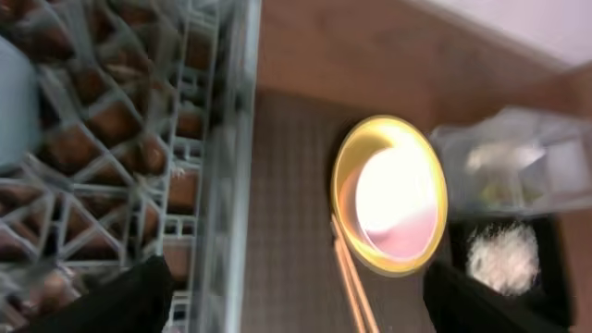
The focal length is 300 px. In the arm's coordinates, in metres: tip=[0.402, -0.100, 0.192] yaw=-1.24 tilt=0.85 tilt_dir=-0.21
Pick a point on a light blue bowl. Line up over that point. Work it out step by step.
Light blue bowl: pixel (11, 102)
Going straight down, the gripper lands at: (182, 252)
Error right in the image ≈ -0.106 m
Error up in the image ≈ 0.077 m
Image right, in the arm's axes = (cos(yaw), sin(yaw)) = (cos(-1.24), sin(-1.24)) = (0.325, -0.946)
Image up, in the arm's axes = (-sin(yaw), cos(yaw)) = (0.946, 0.325)
Move = error right × image right + error up × image up = -0.106 × (0.325, -0.946) + 0.077 × (0.946, 0.325) = (0.038, 0.125) m
Target = tip + move = (0.402, -0.100) + (0.038, 0.125) = (0.440, 0.025) m
Length of the move = √(0.038² + 0.125²) = 0.131 m
Lined up before the move (within 0.02 m)? 0.131 ≥ 0.02, so no
